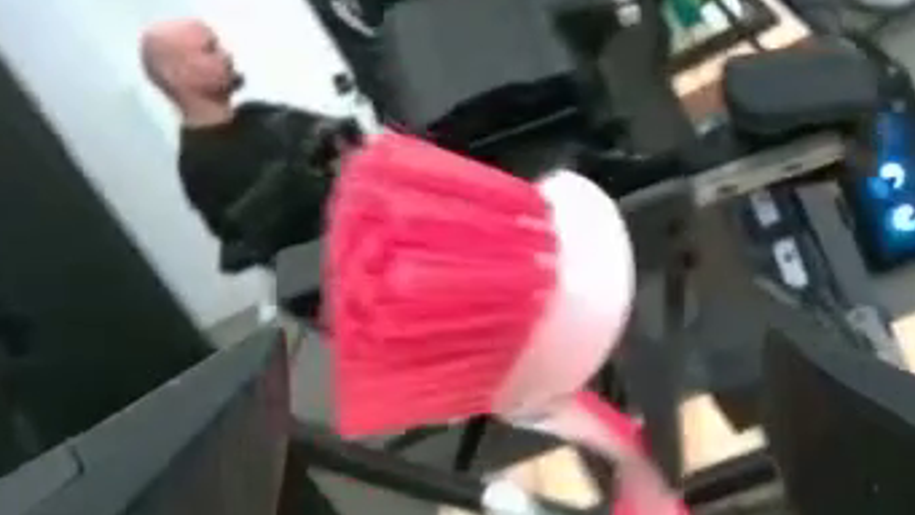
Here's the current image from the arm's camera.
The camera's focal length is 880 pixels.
Distance from the jaw tips to the red bristles at <430, 288> along the approach axis?
3.4 cm
aligned with the red bristles at <430, 288> within 3 cm? True or false?
true
